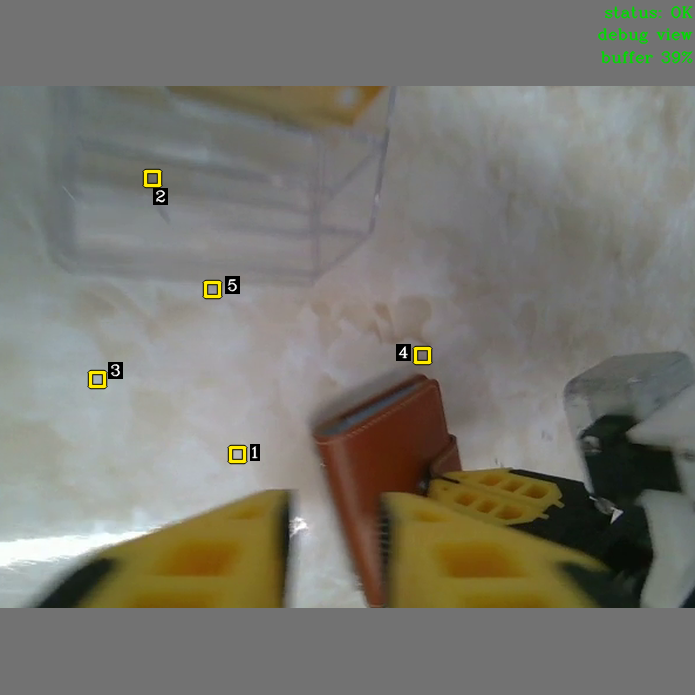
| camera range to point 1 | 203 mm |
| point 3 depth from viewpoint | 169 mm |
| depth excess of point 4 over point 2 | 89 mm |
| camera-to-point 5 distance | 189 mm |
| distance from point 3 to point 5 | 56 mm |
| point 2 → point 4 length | 161 mm |
